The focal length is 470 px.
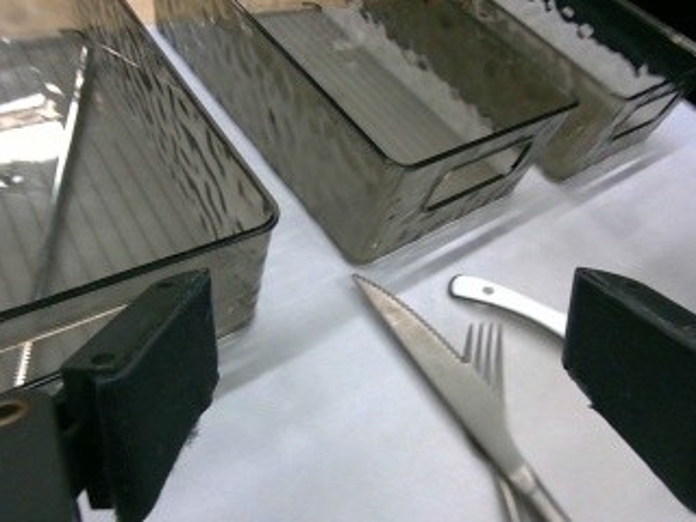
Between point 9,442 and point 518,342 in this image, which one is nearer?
point 9,442

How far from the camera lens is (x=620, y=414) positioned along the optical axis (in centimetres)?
8.3

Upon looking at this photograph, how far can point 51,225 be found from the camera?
0.232 metres

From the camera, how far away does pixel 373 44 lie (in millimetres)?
392

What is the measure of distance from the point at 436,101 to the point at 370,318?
0.200m

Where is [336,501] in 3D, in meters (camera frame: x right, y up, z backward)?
(-0.005, -0.097, -0.190)

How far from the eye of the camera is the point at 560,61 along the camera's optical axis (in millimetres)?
312

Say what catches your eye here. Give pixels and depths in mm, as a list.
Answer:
- knife (431,364): 227 mm

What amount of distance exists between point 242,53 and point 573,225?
24.4 centimetres

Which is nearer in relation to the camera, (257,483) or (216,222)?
(257,483)

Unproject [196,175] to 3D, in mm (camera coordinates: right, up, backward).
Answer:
(-73, 42, -229)

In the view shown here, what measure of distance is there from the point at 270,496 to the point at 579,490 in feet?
0.463

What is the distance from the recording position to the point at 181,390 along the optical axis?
0.269 ft

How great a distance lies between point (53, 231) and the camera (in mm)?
230

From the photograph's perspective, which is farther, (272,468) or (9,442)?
(272,468)

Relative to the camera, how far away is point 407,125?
350mm

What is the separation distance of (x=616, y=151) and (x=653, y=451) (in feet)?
1.216

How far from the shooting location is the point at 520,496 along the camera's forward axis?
0.671 feet
